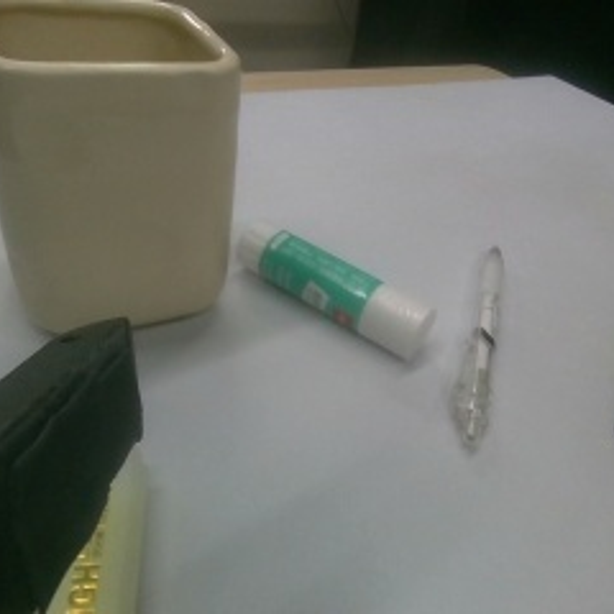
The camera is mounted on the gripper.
Locate the pen at (474, 379) first; is the glue stick at (338, 287) on its left or right side in the image?
left

To place the cup at (103, 75) at the glue stick at (338, 287), which direction across the image would it travel, left or right?
right

Is the green label at (300, 267) to the right of the cup at (103, 75) or to the left of it, in the image?
right

If the fingers spread to 0.4 inches, is the glue stick at (338, 287) narrow enough for them?
no

For reaching the green label at (300, 267), does the pen at (474, 379) go up or down in the picture?
up

in the photo, does the pen at (474, 379) have to go down or up to get to the cup at (103, 75)?
up

Relative to where the cup at (103, 75) is, is the glue stick at (338, 287) farther from the lens or closer to it?
farther

In the robot's view, is the green label at (300, 267) narrower than 0.52 inches?
no

